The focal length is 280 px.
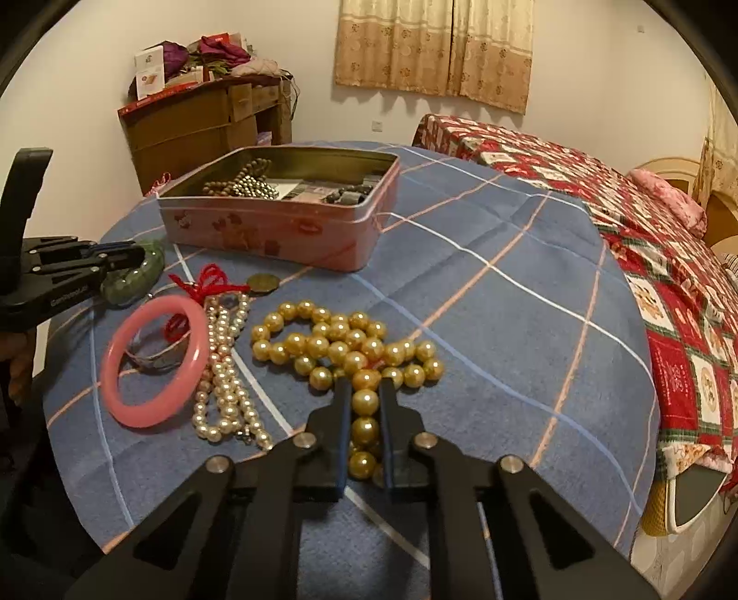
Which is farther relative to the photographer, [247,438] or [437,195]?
[437,195]

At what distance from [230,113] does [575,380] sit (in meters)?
1.299

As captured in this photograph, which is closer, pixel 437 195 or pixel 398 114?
pixel 437 195

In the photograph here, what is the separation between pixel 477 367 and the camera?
138 millimetres

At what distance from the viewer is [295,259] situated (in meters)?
0.195

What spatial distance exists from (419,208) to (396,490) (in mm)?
259

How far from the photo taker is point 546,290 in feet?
0.599

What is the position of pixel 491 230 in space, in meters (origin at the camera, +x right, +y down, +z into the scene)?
(0.127, -0.082, 0.244)

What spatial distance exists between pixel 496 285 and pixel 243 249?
0.190 meters

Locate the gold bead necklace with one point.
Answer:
(342, 344)

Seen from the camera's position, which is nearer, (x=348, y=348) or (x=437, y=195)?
(x=348, y=348)

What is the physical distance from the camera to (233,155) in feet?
0.894

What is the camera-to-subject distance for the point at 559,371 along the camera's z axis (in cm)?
13.0

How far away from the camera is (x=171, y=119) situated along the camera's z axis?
78.9 centimetres

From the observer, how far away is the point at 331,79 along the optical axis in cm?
155.8

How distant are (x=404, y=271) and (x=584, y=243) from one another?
0.677ft

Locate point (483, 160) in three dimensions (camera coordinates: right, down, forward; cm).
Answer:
(28.4, -35.6, 54.0)

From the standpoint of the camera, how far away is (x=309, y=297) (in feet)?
0.569
